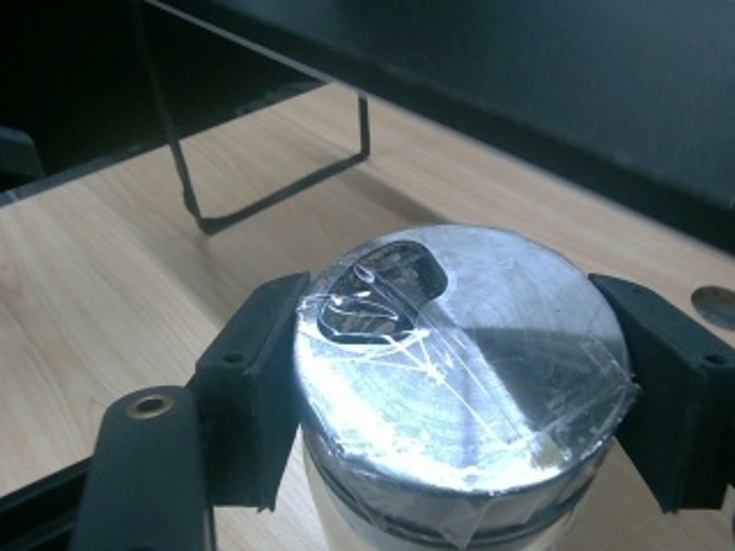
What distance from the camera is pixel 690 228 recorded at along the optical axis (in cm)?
18.5

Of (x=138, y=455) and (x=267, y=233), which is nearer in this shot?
(x=138, y=455)

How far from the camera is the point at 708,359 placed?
7.3cm

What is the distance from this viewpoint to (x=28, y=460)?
0.393 m

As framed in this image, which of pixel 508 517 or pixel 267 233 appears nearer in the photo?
pixel 508 517

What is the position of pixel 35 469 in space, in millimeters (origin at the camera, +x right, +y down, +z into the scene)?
(-245, 144, 386)

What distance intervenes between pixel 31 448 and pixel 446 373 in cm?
43.3

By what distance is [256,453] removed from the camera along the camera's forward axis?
78mm

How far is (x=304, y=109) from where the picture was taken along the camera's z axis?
0.824m

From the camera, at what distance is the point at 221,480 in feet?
0.261

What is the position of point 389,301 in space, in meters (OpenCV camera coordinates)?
(0.004, 0.005, 0.091)

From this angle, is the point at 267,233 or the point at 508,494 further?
the point at 267,233

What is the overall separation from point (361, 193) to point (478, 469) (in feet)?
1.922

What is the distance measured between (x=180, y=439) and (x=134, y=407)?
0.037 feet

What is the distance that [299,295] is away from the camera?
0.337 ft

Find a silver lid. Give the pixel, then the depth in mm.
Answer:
(458,350), 83 mm

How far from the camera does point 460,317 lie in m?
0.088

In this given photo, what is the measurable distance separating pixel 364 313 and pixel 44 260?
0.588m
